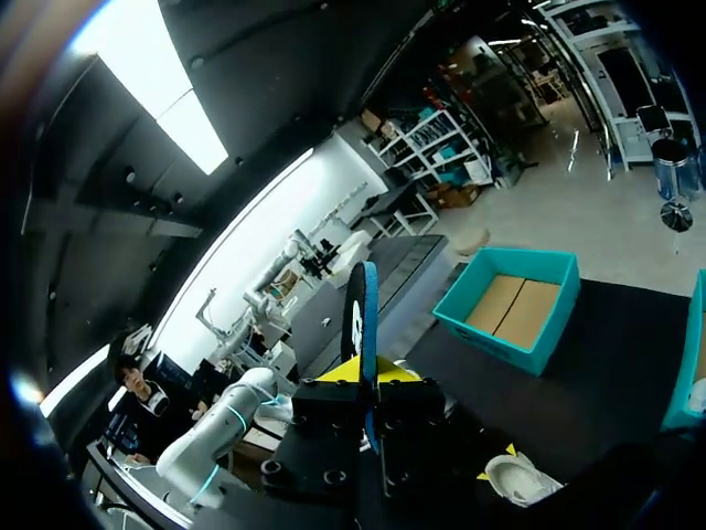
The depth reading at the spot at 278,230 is 4.32 m.
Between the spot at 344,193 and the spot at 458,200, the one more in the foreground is the spot at 458,200.
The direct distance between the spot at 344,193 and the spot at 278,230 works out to 1.55 m.
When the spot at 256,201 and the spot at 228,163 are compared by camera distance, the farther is the spot at 256,201.
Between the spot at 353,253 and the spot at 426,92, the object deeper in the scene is the spot at 426,92.
